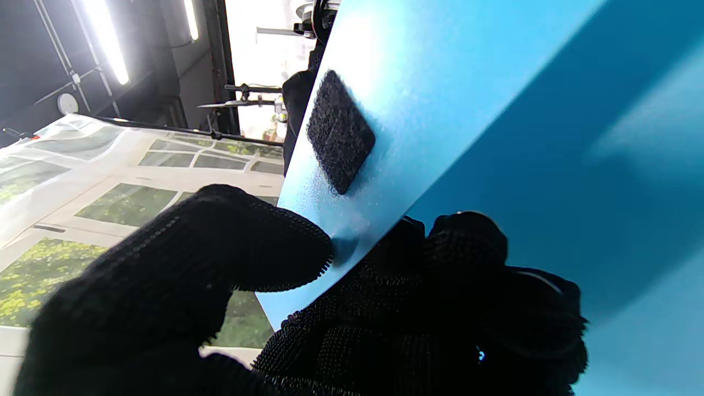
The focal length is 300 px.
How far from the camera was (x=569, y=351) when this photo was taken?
70 millimetres

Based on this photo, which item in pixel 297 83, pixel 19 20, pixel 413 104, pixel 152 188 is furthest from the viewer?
pixel 19 20

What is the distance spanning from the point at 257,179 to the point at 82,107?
2.094m

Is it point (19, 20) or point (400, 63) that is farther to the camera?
point (19, 20)

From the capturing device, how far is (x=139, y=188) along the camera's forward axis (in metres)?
0.732

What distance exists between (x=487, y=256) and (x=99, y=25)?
2.717 meters

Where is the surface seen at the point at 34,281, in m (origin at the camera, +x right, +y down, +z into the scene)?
(-0.537, 0.124, 0.513)

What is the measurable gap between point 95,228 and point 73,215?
5.7 centimetres

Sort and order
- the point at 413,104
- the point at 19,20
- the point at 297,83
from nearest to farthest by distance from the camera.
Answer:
the point at 413,104
the point at 297,83
the point at 19,20

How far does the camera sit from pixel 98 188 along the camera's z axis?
69.8 centimetres

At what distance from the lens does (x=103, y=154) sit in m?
0.794

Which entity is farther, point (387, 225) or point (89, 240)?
point (89, 240)

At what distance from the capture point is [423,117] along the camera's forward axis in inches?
2.91

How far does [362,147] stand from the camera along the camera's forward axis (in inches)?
3.73

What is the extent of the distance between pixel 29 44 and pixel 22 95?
1.032 ft

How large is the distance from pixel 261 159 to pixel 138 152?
332 millimetres

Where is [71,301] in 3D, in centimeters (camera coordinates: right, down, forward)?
(-4.6, 1.5, 5.0)

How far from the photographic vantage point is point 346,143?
10.1cm

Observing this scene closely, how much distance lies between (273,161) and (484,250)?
883mm

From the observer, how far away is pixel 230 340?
51.9 cm

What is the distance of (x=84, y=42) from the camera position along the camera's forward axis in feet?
6.730

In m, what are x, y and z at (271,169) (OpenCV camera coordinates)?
(-0.212, -0.120, 0.880)

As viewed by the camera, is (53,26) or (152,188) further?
(53,26)
